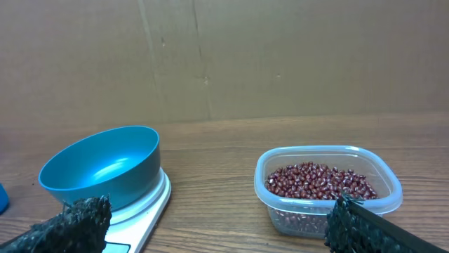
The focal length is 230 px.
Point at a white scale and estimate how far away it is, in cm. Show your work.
Pixel: (135, 218)
Endpoints: (125, 206), (156, 224)
Span in pixels = √((156 - 125)² + (224 - 206)²) = 36 px
Physical span ≈ 4.9 cm
Distance from the camera = focal length · physical span / span in pixels = 230 · 4.9 / 36 = 31.3 cm
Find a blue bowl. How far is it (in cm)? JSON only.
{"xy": [108, 164], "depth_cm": 40.8}
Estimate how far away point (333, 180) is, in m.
0.297
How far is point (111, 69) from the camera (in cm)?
64.8
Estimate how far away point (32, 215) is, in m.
0.386
